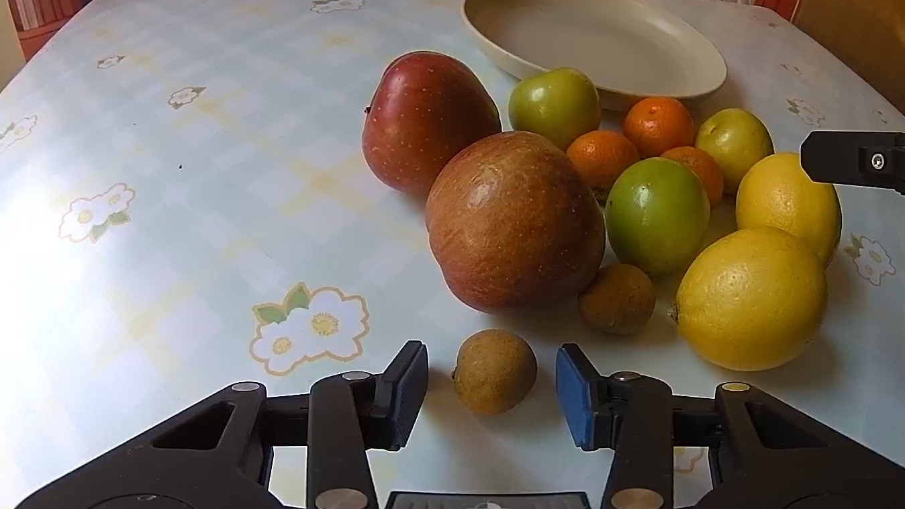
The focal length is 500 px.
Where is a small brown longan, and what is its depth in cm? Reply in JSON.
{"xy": [494, 372], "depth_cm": 13.7}
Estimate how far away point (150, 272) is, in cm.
17.5
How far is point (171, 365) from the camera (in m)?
0.150
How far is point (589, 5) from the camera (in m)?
0.390
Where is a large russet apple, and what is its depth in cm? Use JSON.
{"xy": [514, 232], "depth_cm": 13.9}
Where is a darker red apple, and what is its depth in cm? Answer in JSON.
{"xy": [429, 130], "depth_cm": 17.9}
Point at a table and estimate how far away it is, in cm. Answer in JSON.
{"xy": [164, 197], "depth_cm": 20.3}
